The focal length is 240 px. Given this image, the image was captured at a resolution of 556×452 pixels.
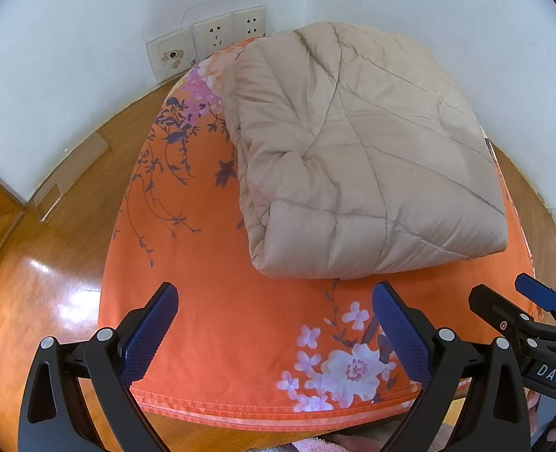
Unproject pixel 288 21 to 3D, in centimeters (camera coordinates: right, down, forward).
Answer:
(2.8, -49.1, 40.7)

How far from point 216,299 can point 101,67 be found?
1.289ft

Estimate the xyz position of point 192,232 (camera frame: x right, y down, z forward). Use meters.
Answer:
(-0.078, 0.006, 0.205)

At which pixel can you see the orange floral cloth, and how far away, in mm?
(219, 333), 168 mm

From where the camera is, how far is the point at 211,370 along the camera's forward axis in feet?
0.506

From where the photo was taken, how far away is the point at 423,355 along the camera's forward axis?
0.060m

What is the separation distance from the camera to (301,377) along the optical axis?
15.2 centimetres

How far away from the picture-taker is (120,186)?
0.244 m

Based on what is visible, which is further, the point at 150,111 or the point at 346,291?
the point at 150,111

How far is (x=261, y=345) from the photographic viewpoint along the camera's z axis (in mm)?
164

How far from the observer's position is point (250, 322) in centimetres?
17.2

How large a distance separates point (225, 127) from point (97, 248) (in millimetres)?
210

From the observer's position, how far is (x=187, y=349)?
0.527ft

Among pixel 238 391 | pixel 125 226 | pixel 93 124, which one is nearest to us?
pixel 238 391

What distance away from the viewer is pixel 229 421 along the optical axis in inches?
5.28

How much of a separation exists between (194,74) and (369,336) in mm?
404

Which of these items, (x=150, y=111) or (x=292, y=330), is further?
(x=150, y=111)

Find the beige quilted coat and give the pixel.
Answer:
(353, 154)

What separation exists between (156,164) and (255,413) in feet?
0.871
